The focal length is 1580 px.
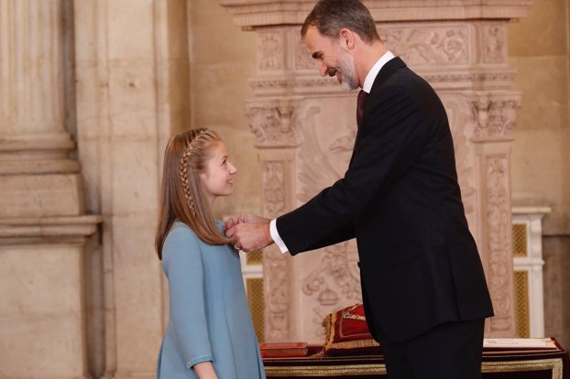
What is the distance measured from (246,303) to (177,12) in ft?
18.8

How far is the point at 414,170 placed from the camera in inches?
193

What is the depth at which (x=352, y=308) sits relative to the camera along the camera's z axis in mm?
7154

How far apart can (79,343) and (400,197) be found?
5139 mm

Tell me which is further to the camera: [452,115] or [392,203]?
[452,115]

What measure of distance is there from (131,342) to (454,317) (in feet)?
17.6

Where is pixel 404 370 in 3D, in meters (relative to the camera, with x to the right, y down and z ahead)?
(0.38, 0.57, 4.97)

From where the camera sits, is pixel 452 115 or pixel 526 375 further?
pixel 452 115

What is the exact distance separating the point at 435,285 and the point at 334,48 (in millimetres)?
898

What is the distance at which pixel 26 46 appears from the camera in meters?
9.89

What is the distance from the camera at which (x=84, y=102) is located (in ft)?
32.7

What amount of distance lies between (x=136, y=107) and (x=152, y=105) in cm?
10

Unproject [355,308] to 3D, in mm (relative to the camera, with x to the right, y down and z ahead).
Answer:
(318, 539, 7154)

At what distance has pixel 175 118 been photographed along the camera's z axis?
10.1 m

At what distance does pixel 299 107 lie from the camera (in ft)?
27.2

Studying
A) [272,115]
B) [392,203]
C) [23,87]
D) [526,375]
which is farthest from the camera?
[23,87]

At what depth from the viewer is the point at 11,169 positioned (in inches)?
386

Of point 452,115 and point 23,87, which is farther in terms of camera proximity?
point 23,87

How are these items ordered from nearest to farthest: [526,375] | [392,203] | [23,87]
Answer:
[392,203], [526,375], [23,87]

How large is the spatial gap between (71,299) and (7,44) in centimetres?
166

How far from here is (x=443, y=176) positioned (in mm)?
4903

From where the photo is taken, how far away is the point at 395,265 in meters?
4.86

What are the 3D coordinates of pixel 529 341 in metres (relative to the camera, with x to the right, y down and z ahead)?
(1.11, 0.69, 7.14)
